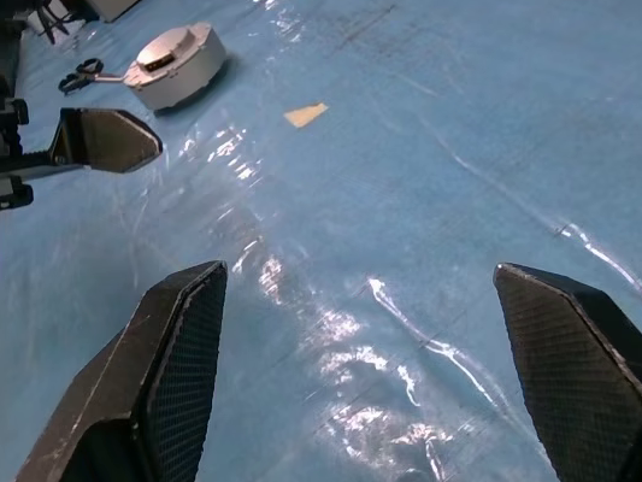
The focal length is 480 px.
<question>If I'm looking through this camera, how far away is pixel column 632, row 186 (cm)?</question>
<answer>18.7 cm</answer>
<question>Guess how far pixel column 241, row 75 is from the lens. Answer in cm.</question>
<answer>40.3 cm</answer>
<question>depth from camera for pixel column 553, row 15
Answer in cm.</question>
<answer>27.2 cm</answer>
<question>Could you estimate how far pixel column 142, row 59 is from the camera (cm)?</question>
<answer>40.1 cm</answer>
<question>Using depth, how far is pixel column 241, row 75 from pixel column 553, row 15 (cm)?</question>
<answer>24.0 cm</answer>
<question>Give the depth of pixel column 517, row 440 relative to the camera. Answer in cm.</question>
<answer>15.1 cm</answer>
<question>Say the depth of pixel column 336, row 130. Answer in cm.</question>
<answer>29.5 cm</answer>
